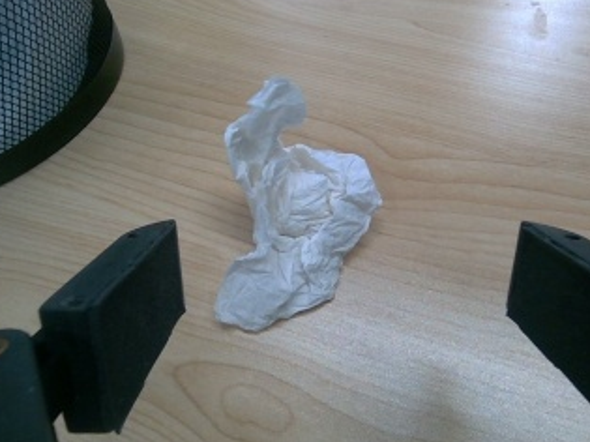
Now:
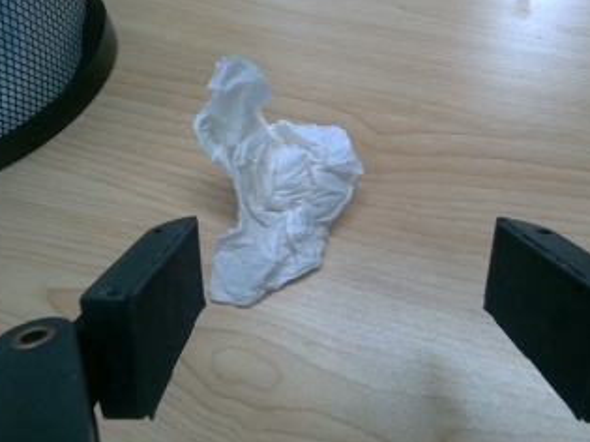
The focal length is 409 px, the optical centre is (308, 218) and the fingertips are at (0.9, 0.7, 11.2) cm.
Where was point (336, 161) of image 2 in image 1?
[356, 191]
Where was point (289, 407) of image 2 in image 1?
out of view
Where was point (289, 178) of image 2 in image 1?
[306, 204]
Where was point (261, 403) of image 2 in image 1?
out of view
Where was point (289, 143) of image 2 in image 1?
[306, 167]
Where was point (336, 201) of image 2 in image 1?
[353, 231]
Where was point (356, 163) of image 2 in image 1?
[375, 194]
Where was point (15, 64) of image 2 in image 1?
[20, 79]
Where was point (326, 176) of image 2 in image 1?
[345, 206]
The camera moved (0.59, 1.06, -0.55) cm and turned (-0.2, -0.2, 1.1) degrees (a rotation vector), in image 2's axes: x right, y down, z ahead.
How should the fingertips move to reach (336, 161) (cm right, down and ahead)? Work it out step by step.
Match in image 1: (356, 191)
Lens distortion: small
Corrected for the turn = (356, 191) rotated by (0.2, 0.2, -1.1) degrees = (357, 189)
Parallax in y = 189 - 161 = 28 px
Pixels from centre = 189 - 218 = -29 px
Depth = (focal length · move down - pixels from centre · move ahead) / parallax = (409 · 1.06 - (-29) · (-0.55)) / 28 = (433.54 - 15.95) / 28 = 417.59 / 28 = 14.9 cm
Right of the camera = (x - centre x) · depth / focal length = (336 - 308) · 14.9 / 409 = 1.0 cm
Down from the camera = (y - centre y) · depth / focal length = (161 - 218) · 14.9 / 409 = -2.1 cm
Offset = (right, down, depth) - fingertips = (1.0, -2.1, 14.9) - (0.9, 0.7, 11.2) = (0.1, -2.8, 3.7) cm
Between the fingers? no
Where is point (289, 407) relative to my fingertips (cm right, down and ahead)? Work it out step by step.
Match in image 1: out of view, so can't triangulate
Depth by eye ≈ 12.8 cm
Right of the camera = (x - centre x) · depth / focal length = (289 - 308) · 12.8 / 409 = -0.6 cm
Down from the camera = (y - centre y) · depth / focal length = (407 - 218) · 12.8 / 409 = 5.9 cm
Offset = (right, down, depth) - fingertips = (-0.6, 5.9, 12.8) - (0.9, 0.7, 11.2) = (-1.5, 5.2, 1.6) cm
Between the fingers? no
